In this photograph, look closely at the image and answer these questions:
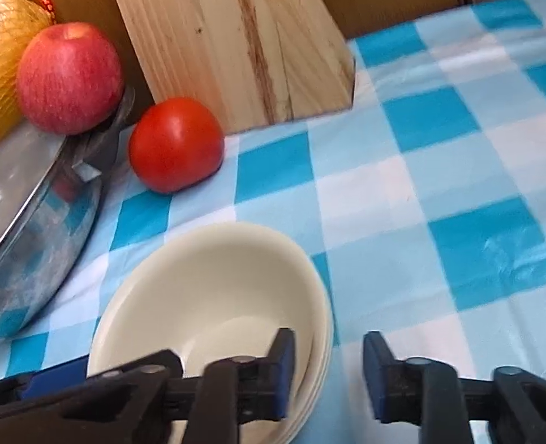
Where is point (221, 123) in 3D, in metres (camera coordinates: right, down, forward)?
(-0.042, -0.078, 0.330)

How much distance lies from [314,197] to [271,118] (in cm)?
9.4

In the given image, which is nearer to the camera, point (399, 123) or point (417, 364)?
point (417, 364)

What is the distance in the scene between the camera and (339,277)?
215 millimetres

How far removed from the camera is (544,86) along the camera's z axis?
0.239 metres

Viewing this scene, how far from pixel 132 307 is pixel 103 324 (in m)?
0.016

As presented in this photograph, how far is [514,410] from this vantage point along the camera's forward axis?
0.065 meters

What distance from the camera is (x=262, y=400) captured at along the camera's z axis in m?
0.090

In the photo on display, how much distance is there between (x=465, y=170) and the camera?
22.3cm

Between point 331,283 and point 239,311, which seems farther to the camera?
point 331,283

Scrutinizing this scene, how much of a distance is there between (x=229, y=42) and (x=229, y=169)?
3.68 inches

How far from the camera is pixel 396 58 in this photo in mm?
320

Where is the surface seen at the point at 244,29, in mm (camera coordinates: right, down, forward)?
(-22, -129, 263)

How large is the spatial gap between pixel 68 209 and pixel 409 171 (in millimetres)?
238

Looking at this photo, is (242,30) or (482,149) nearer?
(482,149)

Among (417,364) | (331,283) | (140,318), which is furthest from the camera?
(331,283)

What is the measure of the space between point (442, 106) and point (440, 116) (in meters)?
0.011

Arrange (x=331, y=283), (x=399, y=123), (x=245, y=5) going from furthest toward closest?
(x=399, y=123) > (x=245, y=5) > (x=331, y=283)

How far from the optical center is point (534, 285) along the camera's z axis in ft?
0.544

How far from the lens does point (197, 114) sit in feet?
0.948

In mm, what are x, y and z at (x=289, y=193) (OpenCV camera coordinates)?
(11, -18, 268)

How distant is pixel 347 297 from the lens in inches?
8.07

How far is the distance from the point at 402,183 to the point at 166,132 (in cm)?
16.0
